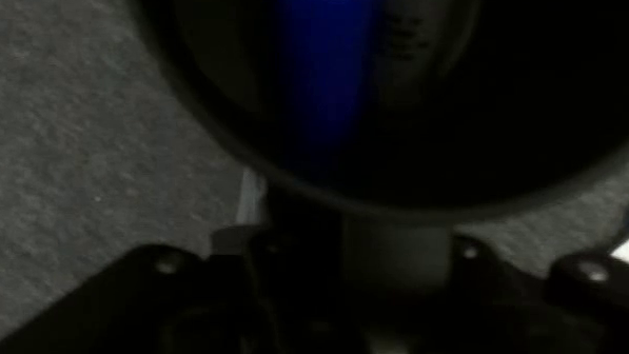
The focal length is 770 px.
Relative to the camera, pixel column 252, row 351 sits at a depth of 115 millimeters.
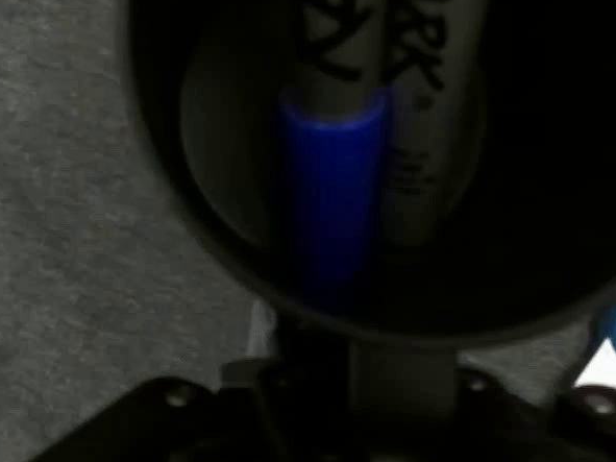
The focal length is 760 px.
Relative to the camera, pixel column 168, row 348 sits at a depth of 209 millimeters.
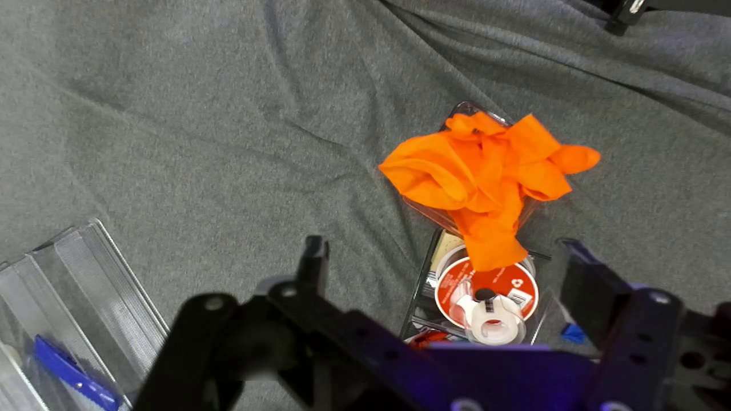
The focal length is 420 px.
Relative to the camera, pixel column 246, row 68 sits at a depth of 468 millimeters.
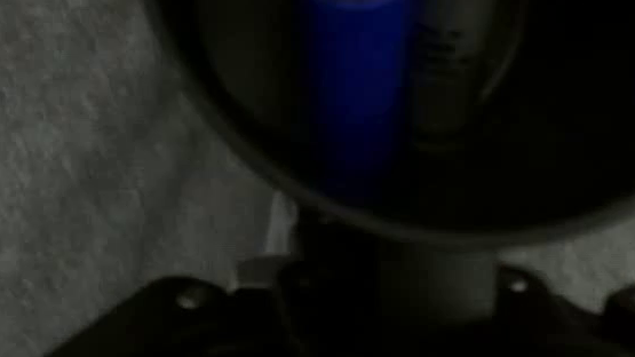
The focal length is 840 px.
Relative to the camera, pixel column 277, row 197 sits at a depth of 206 millimeters.
